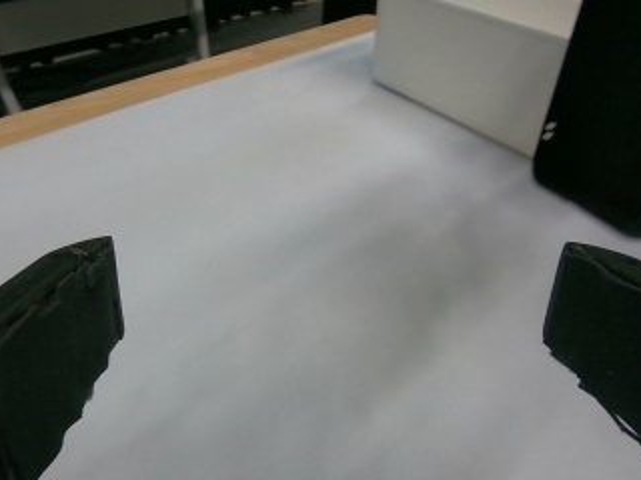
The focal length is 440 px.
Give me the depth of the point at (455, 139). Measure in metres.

approximately 0.382m

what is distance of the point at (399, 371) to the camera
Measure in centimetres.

approximately 22.0cm

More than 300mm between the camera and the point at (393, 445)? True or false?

false

